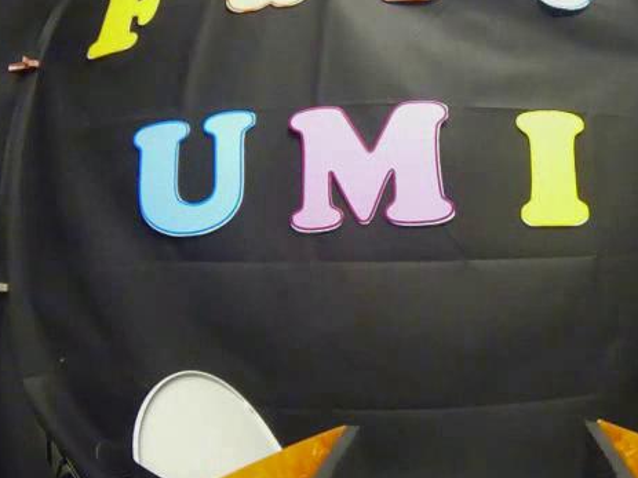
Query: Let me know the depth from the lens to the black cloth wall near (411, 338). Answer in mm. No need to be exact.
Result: 969 mm
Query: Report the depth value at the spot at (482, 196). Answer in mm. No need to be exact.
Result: 936 mm
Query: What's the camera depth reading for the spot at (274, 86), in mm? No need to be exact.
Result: 1035 mm
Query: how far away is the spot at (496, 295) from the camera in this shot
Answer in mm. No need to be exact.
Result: 928 mm
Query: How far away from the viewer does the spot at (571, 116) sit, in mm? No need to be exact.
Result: 895 mm
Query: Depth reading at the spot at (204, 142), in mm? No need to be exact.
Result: 1057 mm
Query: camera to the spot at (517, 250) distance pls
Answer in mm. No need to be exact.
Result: 919 mm
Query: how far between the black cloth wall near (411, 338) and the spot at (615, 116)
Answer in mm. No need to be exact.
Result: 800 mm
